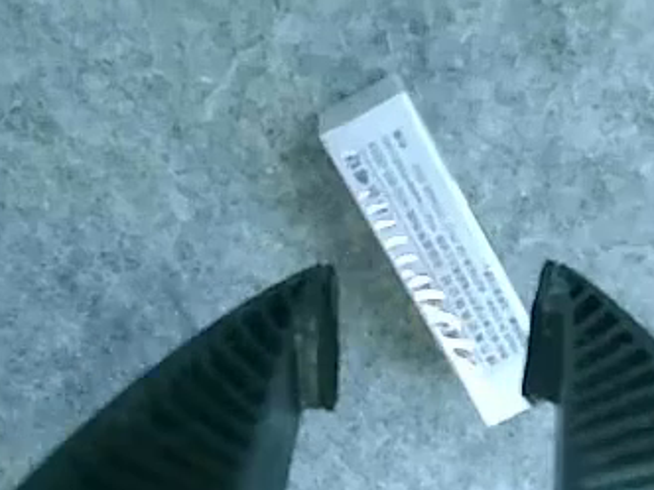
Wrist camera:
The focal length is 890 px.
> Determine the length of the small white eraser located at 420,241.
It comes to about 0.061 meters.
> width of the small white eraser located at 420,241?
Probably around 0.015 meters.
> Estimate the camera's range to the small white eraser located at 420,241.
That's 0.142 meters.
